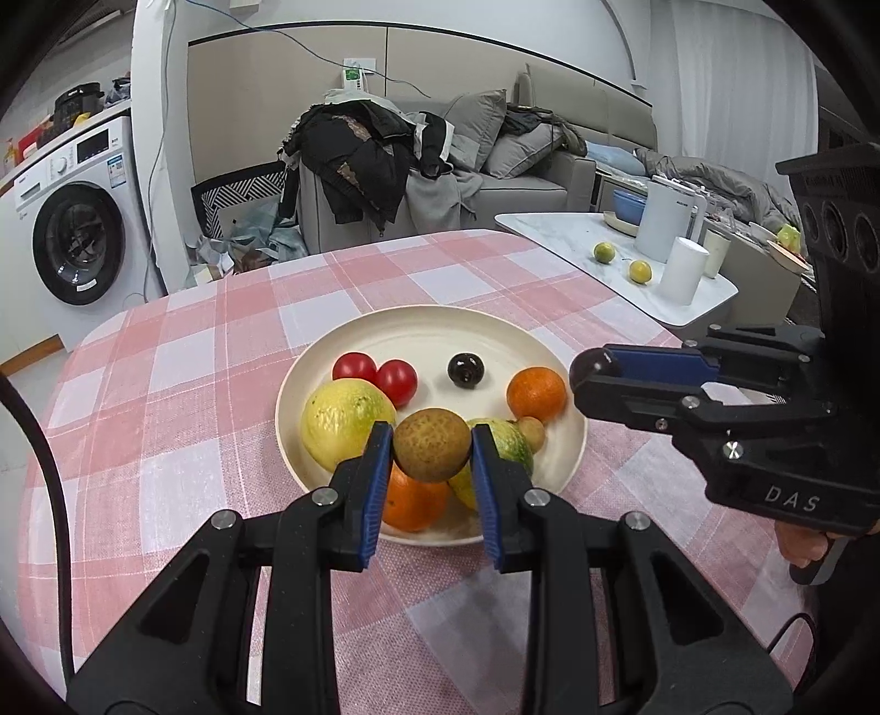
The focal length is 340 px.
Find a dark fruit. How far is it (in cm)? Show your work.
Position in the image: (465, 370)
Opposite edges: (447, 366), (484, 374)
Span in pixels = sqrt((484 - 447)**2 + (374 - 366)**2) = 38 px
Real span ~ 3.1 cm
Distance from the camera = focal length * real span / span in pixels = 340 * 3.1 / 38 = 27.7 cm
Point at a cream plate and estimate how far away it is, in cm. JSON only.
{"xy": [440, 330], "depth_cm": 33.1}
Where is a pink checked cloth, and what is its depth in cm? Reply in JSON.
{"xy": [165, 385], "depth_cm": 26.5}
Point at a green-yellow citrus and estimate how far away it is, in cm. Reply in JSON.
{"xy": [509, 440], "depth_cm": 18.0}
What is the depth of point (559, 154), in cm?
166.9
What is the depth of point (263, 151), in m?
1.644
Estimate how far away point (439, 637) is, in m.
0.135
